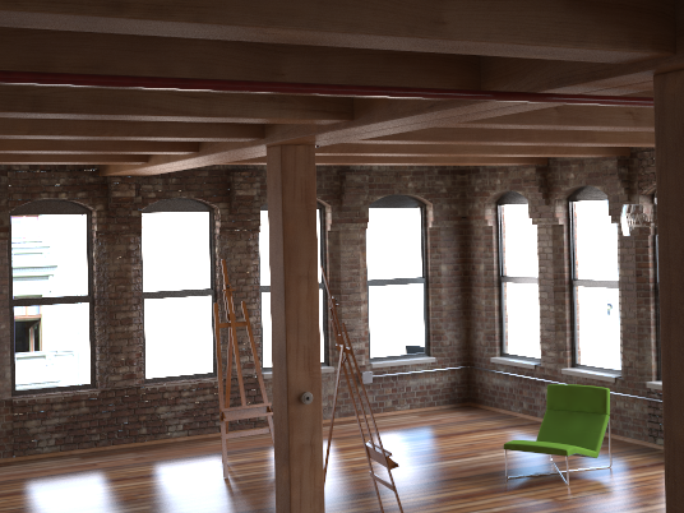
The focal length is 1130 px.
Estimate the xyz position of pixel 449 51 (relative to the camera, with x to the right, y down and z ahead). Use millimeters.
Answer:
(426, -808, 4419)

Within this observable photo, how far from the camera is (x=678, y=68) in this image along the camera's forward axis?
15.5 feet

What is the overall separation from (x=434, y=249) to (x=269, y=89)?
10382 millimetres

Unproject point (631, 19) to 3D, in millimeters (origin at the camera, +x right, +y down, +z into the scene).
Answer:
(1175, -963, 4517)

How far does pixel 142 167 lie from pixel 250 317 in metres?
2.99

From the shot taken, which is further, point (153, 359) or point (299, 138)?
point (153, 359)

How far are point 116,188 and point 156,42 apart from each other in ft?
25.6

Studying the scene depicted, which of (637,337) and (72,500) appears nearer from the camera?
(72,500)

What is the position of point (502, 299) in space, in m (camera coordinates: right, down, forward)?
(2.09, 0.56, 14.69)

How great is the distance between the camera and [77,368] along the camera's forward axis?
12978 mm

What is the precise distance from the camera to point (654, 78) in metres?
4.94

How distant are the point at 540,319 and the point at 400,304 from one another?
202 cm

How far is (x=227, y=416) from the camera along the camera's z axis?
11442 millimetres

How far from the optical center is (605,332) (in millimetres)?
12871

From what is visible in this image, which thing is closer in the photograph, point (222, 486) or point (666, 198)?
point (666, 198)

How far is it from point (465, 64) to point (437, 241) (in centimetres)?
911

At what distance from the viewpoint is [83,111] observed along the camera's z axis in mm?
6473

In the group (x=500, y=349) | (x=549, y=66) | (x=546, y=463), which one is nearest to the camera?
(x=549, y=66)

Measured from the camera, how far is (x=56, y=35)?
495 cm

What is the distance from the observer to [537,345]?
14043mm

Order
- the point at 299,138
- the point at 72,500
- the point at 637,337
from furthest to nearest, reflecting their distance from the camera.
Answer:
1. the point at 637,337
2. the point at 72,500
3. the point at 299,138

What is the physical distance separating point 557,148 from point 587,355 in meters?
2.84

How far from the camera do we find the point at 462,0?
4.15 meters
